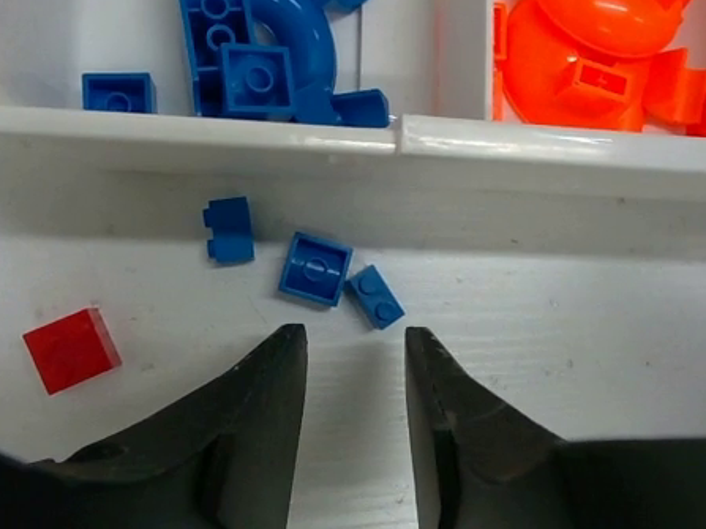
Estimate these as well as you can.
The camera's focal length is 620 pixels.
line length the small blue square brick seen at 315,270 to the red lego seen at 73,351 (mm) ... 61
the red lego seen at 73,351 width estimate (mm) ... 18
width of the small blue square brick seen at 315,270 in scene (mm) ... 15
